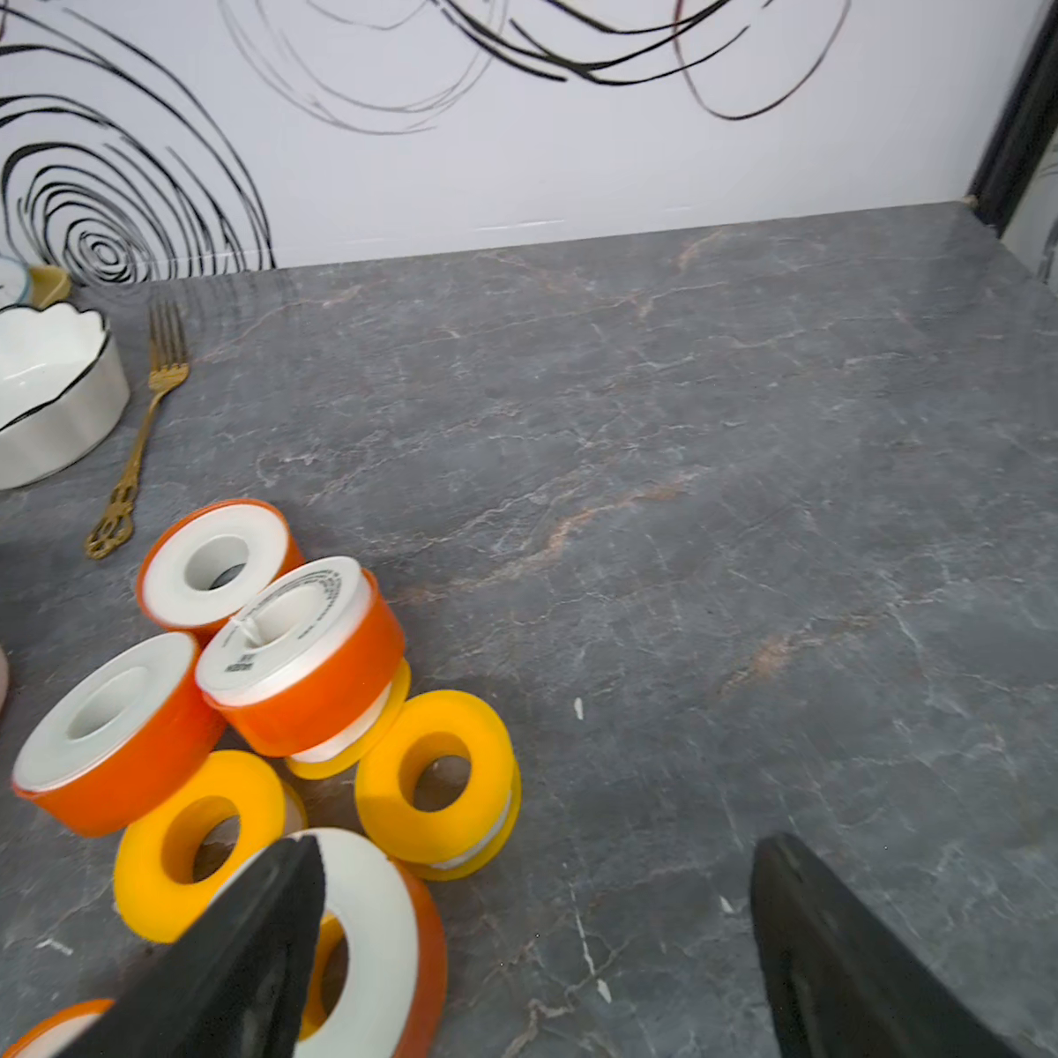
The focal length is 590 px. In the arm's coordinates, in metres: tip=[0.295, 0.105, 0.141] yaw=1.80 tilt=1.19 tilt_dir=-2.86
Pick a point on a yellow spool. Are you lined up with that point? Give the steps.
Yellow spool: at (161, 897)
Spot straight below the gripper: (589, 979)
Error right in the image ≈ -0.140 m
Error up in the image ≈ 0.018 m
Image right, in the arm's axes = (cos(yaw), sin(yaw)) = (cos(1.80), sin(1.80)) = (-0.227, 0.974)
Image up, in the arm's axes = (-sin(yaw), cos(yaw)) = (-0.974, -0.227)
Move = error right × image right + error up × image up = -0.140 × (-0.227, 0.974) + 0.018 × (-0.974, -0.227) = (0.014, -0.140) m
Goal = tip + move = (0.295, 0.105) + (0.014, -0.140) = (0.309, -0.035) m
Distance to move = √(0.014² + (-0.140)²) = 0.141 m
Lined up (within 0.02 m)? 0.141 ≥ 0.02, so no
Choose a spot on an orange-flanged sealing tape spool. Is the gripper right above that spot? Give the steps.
Orange-flanged sealing tape spool: at (126, 736)
Spot straight below the gripper: (589, 979)
Error right in the image ≈ -0.152 m
Error up in the image ≈ 0.058 m
Image right, in the arm's axes = (cos(yaw), sin(yaw)) = (cos(1.80), sin(1.80)) = (-0.227, 0.974)
Image up, in the arm's axes = (-sin(yaw), cos(yaw)) = (-0.974, -0.227)
Move = error right × image right + error up × image up = -0.152 × (-0.227, 0.974) + 0.058 × (-0.974, -0.227) = (-0.022, -0.161) m
Goal = tip + move = (0.295, 0.105) + (-0.022, -0.161) = (0.273, -0.056) m
Distance to move = √((-0.022)² + (-0.161)²) = 0.162 m
Lined up (within 0.02 m)? 0.162 ≥ 0.02, so no
